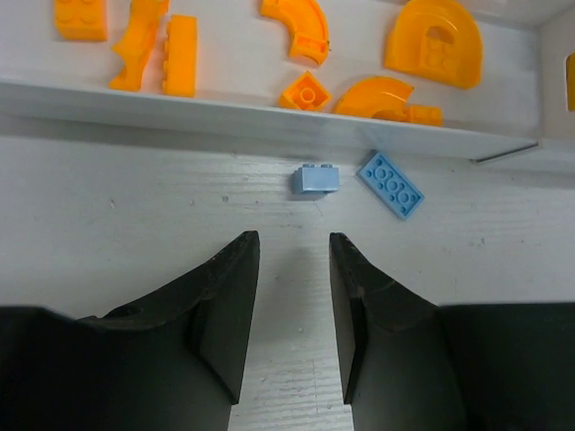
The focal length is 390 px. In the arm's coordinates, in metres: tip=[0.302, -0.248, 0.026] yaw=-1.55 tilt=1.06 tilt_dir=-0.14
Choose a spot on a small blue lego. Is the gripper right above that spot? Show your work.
Small blue lego: at (381, 175)
Spot straight below the gripper: (287, 242)
Error right in the image ~ 0.045 m
Error up in the image ~ 0.031 m
Image right, in the arm's axes = (cos(yaw), sin(yaw)) = (cos(-1.55), sin(-1.55)) = (0.021, -1.000)
Image up, in the arm's axes = (-sin(yaw), cos(yaw)) = (1.000, 0.021)
Move = error right * image right + error up * image up = 0.045 * (0.021, -1.000) + 0.031 * (1.000, 0.021) = (0.032, -0.044) m
New position = tip + move = (0.302, -0.248) + (0.032, -0.044) = (0.334, -0.292) m
Distance to move = sqrt(0.032**2 + (-0.044)**2) = 0.054 m
Lined up (within 0.02 m)? 0.054 >= 0.02, so no
